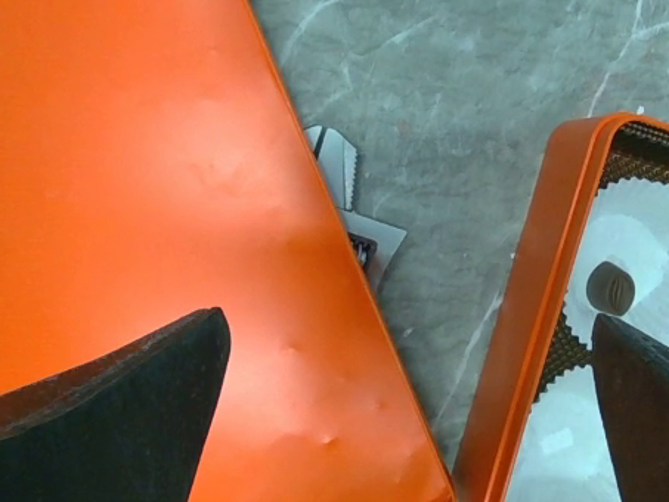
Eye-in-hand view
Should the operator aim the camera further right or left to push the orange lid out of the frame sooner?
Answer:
right
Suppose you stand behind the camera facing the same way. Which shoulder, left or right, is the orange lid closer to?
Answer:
left
